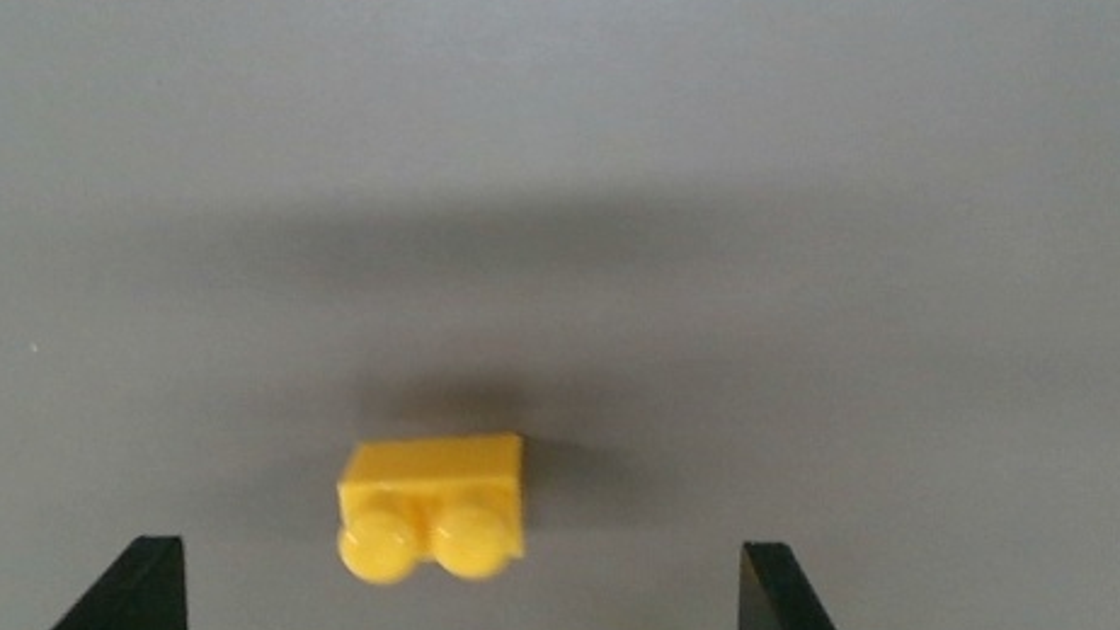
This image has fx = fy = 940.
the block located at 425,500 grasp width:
6 cm.
